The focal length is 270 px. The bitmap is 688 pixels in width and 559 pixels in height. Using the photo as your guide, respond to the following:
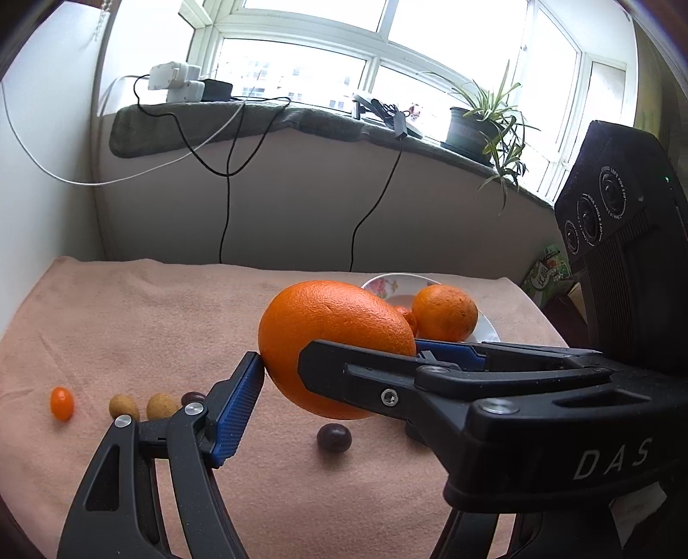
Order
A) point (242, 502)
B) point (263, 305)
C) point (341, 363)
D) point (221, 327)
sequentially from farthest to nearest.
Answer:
point (263, 305) > point (221, 327) > point (242, 502) > point (341, 363)

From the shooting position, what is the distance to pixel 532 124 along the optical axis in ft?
3.746

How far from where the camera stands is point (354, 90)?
3.156 ft

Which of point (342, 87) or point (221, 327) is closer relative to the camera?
point (221, 327)

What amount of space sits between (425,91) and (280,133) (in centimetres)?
109.5

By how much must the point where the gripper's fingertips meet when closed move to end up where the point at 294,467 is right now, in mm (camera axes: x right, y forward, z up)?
(-31, 21, -92)

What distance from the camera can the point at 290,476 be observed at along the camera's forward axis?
14.5cm

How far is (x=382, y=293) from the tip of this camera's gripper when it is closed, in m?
0.177

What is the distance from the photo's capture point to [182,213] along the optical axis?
0.368 m

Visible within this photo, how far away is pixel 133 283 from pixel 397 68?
4.195 feet

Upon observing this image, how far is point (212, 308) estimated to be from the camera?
24.5 centimetres

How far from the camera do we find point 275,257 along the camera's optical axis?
1.514ft

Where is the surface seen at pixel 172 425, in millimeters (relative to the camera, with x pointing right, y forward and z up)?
(-53, 63, -44)

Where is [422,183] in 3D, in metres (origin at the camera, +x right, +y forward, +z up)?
(0.158, 0.454, 0.193)

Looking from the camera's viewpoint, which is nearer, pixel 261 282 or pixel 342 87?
pixel 261 282

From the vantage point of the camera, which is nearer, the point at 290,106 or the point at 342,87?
the point at 290,106

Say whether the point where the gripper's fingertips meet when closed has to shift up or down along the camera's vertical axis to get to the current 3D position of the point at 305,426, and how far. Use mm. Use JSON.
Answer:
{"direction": "down", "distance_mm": 72}

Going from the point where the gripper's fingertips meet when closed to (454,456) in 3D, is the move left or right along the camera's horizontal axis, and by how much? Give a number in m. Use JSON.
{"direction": "right", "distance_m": 0.024}

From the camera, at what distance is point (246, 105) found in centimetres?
30.8

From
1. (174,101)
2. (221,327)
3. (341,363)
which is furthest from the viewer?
(174,101)

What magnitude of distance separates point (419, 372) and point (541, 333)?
442mm

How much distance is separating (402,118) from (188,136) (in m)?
0.356

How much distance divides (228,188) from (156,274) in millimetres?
182

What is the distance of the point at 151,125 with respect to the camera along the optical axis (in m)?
0.268

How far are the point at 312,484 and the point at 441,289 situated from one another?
21.8cm

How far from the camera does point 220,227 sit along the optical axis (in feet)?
1.313

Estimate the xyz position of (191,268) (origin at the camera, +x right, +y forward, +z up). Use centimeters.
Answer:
(-17.8, 28.3, 2.1)
